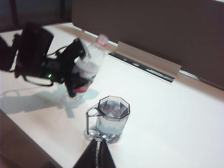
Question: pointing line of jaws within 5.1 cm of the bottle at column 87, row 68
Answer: No.

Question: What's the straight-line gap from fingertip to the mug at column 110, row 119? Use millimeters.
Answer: Around 271 mm.

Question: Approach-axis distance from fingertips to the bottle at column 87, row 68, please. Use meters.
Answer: Around 0.313 m.

